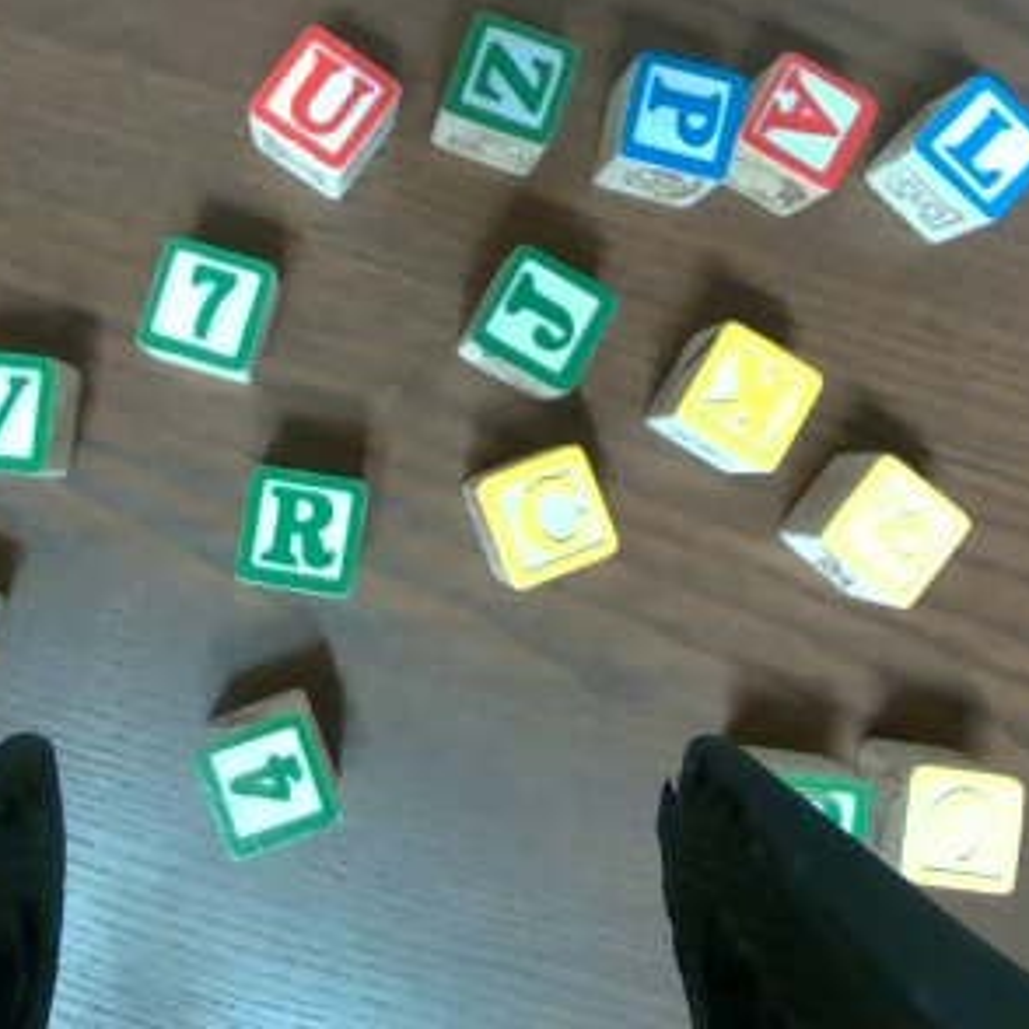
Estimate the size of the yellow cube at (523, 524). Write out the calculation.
Actual span ~ 3.2 cm
Edges: (481, 540), (599, 496)
Apparent span = sqrt((599 - 481)**2 + (540 - 496)**2) = 126 px
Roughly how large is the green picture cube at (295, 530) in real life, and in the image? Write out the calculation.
Actual span ~ 3.0 cm
Edges: (243, 522), (360, 541)
Apparent span = sqrt((360 - 243)**2 + (541 - 522)**2) = 119 px
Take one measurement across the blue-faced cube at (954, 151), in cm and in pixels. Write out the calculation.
Actual span ~ 3.5 cm
Edges: (920, 117), (1011, 208)
Apparent span = sqrt((1011 - 920)**2 + (208 - 117)**2) = 129 px
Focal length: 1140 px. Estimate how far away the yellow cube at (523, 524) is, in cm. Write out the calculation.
Depth = focal length * actual span / apparent span = 1140 * 3.2 / 126 = 29.0 cm
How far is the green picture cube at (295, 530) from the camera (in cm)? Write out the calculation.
Depth = focal length * actual span / apparent span = 1140 * 3.0 / 119 = 28.7 cm
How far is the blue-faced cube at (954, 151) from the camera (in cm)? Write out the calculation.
Depth = focal length * actual span / apparent span = 1140 * 3.5 / 129 = 30.9 cm
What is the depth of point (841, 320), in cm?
32.8
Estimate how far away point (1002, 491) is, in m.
0.326
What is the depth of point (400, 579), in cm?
31.9
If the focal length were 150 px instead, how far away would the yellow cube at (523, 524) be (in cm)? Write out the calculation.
Depth = focal length * actual span / apparent span = 150 * 3.2 / 126 = 3.8 cm
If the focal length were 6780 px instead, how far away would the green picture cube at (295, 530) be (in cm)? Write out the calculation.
Depth = focal length * actual span / apparent span = 6780 * 3.0 / 119 = 170.9 cm
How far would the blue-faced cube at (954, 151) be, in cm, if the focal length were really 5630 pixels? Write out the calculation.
Depth = focal length * actual span / apparent span = 5630 * 3.5 / 129 = 152.8 cm
